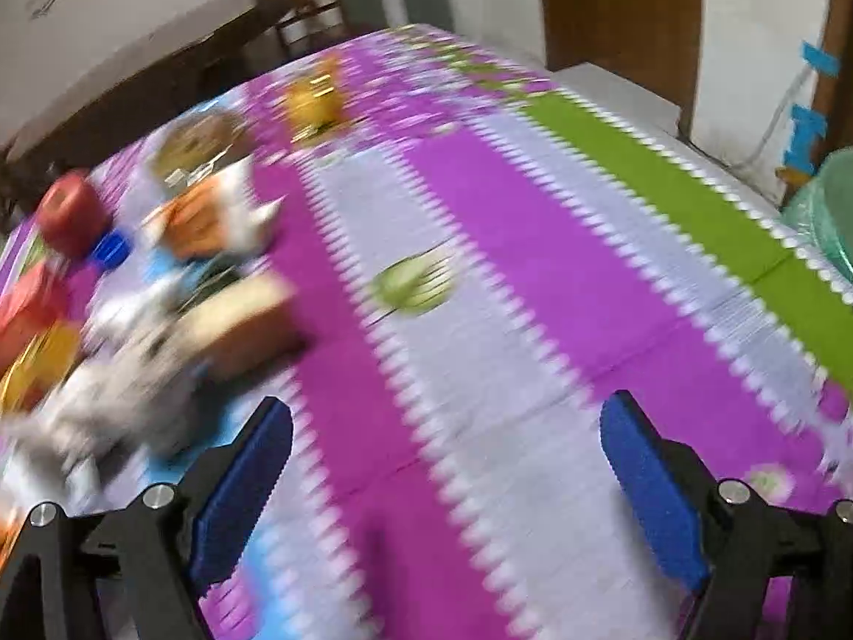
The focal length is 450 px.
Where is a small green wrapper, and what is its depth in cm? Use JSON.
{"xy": [413, 280], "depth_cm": 21.3}
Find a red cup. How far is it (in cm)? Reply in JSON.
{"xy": [71, 213], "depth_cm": 28.3}
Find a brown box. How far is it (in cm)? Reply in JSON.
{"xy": [244, 321], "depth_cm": 17.9}
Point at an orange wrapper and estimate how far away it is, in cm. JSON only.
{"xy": [200, 226], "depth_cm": 24.2}
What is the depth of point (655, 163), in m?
0.243
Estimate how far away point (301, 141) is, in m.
0.343
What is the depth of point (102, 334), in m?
0.215
